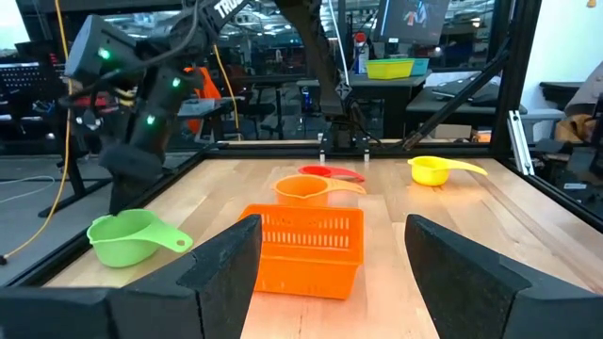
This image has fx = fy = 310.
To end up at the basket at (313, 235), should the green cup be nudged left or right? right
Can you tell me whether the gripper should move up or down in the image to get away from the green cup? up
